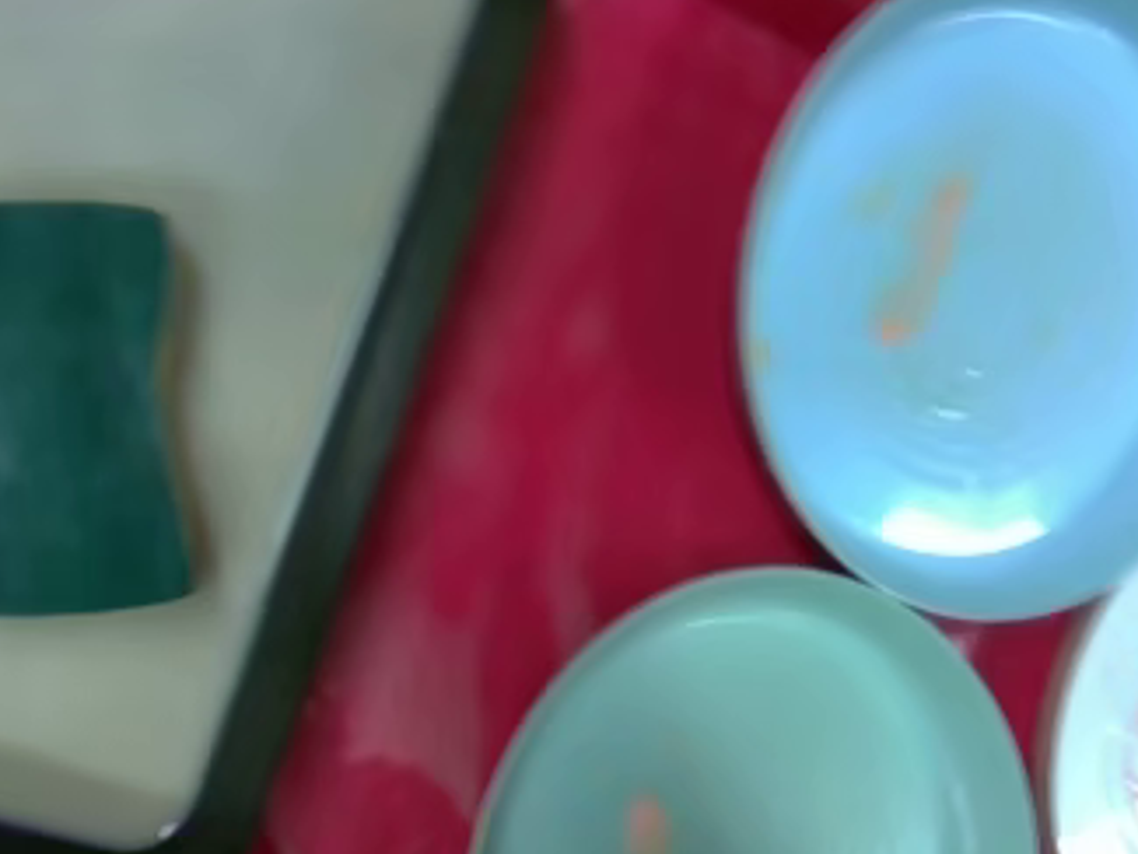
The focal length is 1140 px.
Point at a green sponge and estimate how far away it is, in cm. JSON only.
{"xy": [50, 271], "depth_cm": 24.3}
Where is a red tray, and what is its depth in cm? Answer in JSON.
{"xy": [579, 495], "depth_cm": 31.3}
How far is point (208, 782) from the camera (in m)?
0.286
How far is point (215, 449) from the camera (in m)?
0.283
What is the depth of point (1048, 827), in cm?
35.7
